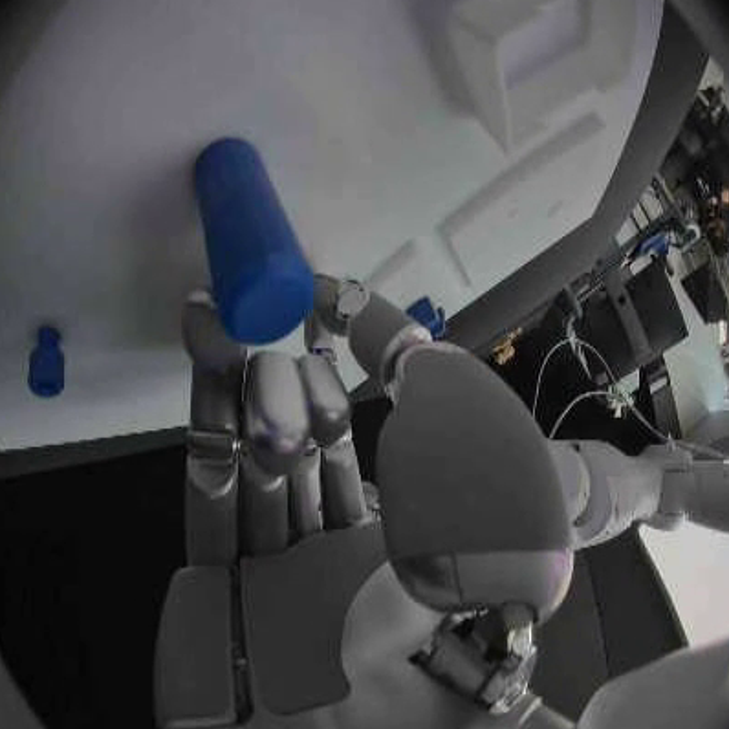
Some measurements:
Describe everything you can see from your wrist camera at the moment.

My grey, human-like robotic hand reaches toward a blue cylinder on a pale tabletop, with a smaller blue bottle-shaped object off to the left. White box-like or tray-like items sit toward the far side of the table. Beyond the table's edge are dark equipment, white cables and a cluttered room.

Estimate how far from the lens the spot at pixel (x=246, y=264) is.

1.3 in

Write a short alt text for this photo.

A grey robotic hand with its fingertips near a blue cylinder on a pale table.

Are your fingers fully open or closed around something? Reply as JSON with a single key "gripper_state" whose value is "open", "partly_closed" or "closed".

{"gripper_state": "partly_closed"}

